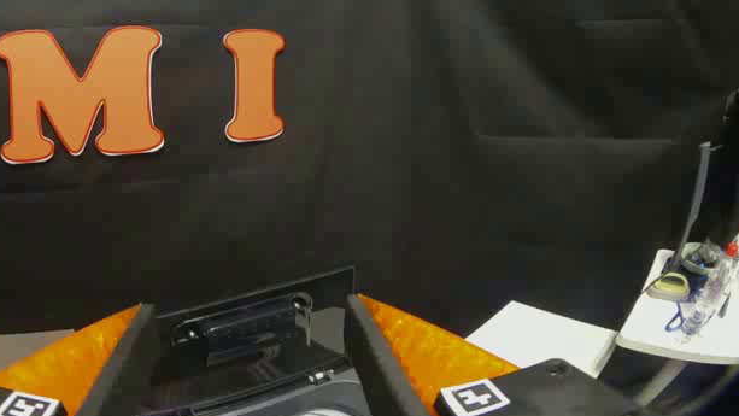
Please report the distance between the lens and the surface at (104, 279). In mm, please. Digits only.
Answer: 794
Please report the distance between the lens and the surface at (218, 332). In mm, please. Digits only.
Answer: 525
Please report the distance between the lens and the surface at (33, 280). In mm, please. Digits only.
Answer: 666
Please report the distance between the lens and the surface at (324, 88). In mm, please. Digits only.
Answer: 1146
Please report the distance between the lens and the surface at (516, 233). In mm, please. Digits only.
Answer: 1372
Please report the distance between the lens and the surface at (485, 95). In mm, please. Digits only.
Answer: 1328
